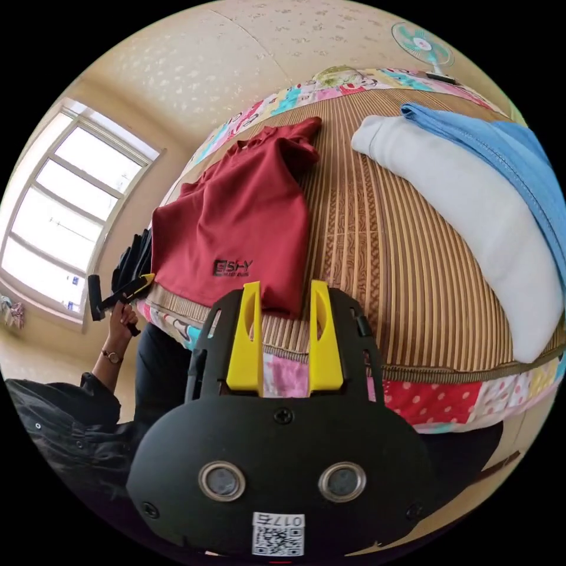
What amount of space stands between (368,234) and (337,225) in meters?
0.046

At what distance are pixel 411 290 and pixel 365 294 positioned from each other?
0.174 feet

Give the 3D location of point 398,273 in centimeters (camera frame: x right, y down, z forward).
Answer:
(12.9, -1.8, 15.8)

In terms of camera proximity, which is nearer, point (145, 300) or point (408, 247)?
point (408, 247)

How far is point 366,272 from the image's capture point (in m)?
0.177

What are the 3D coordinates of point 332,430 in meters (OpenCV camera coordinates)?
(0.016, 0.045, 0.040)

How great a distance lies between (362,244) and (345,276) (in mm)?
48

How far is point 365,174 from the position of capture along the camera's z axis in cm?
21.6

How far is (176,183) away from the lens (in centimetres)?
100.3

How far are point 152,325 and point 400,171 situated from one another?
0.783 meters

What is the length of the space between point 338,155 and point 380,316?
0.317 metres

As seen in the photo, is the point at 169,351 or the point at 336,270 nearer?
the point at 336,270

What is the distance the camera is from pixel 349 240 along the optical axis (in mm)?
200

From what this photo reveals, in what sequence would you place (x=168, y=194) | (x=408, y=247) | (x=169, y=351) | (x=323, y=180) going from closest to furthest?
(x=408, y=247) → (x=323, y=180) → (x=169, y=351) → (x=168, y=194)

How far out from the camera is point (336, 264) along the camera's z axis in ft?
0.653

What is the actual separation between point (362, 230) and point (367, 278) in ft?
0.221

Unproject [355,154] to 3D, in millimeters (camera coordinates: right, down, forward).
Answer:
(141, -262, 238)

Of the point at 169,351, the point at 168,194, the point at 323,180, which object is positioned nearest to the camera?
the point at 323,180

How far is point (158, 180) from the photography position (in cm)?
128.4

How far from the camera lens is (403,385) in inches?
4.84

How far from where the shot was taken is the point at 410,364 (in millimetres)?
125

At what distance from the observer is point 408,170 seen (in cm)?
13.9
